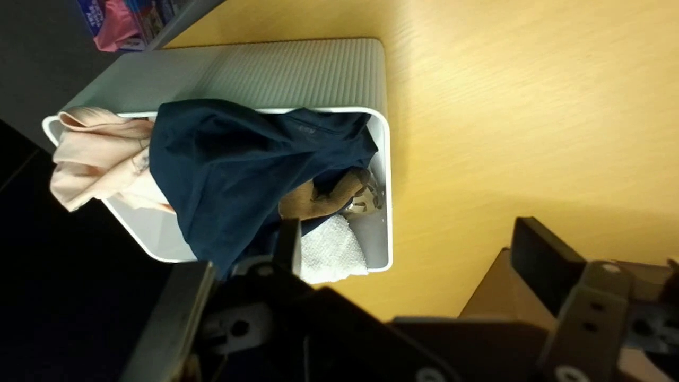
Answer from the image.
- viewer distance to the basket seen at (389, 213): 47 cm.
- farther target (the moose toy seen at (298, 202), the blue cloth seen at (223, 175)): The moose toy.
- the surface at (496, 49) depth (from camera): 46 cm.
- the surface at (206, 141) range from camera: 36 cm.
- sensor-to-surface at (332, 209) distance: 48 cm.
- the surface at (340, 202) camera range: 48 cm.
- the surface at (355, 212) depth (from camera): 57 cm.
- the surface at (417, 188) depth estimate: 65 cm.
